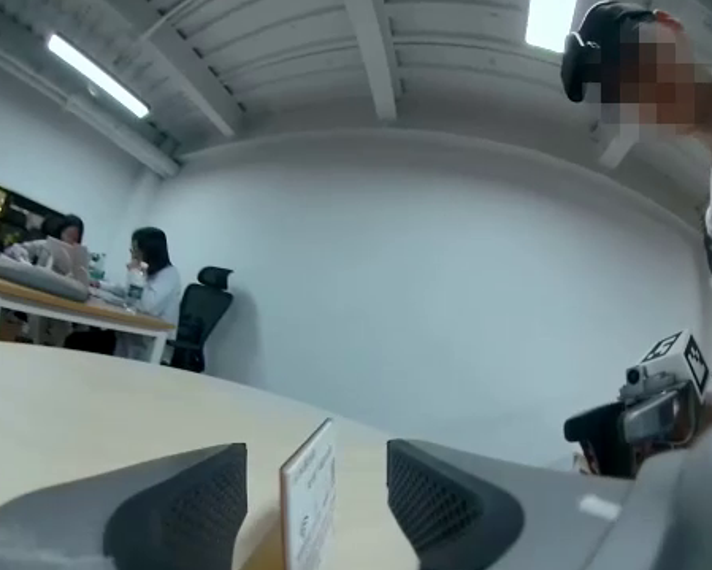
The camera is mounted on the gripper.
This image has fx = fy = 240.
pixel (471, 175) camera depth: 1.60 m
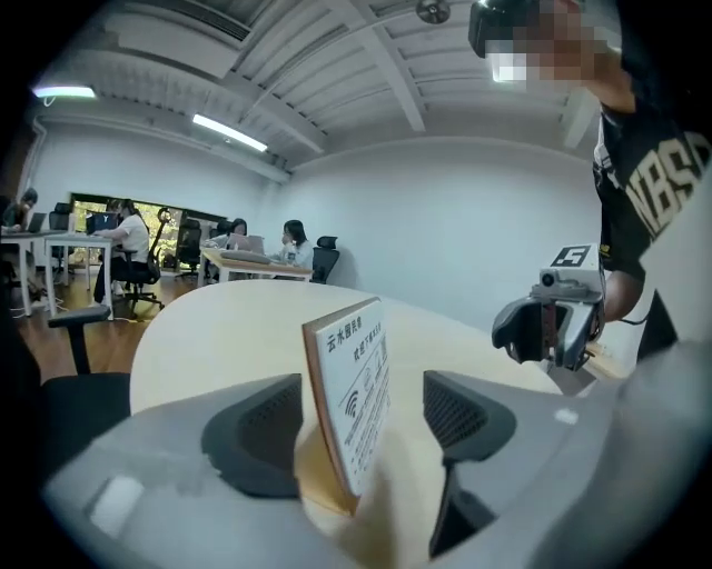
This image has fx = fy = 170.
pixel (223, 258) camera depth: 0.89 m
